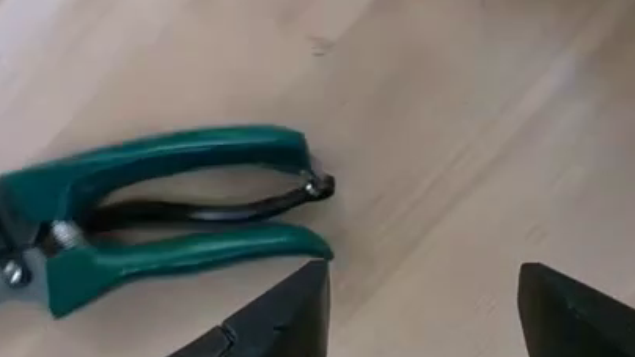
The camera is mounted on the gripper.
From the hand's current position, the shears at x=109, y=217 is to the left.
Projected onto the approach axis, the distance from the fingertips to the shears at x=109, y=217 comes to 0.060m.
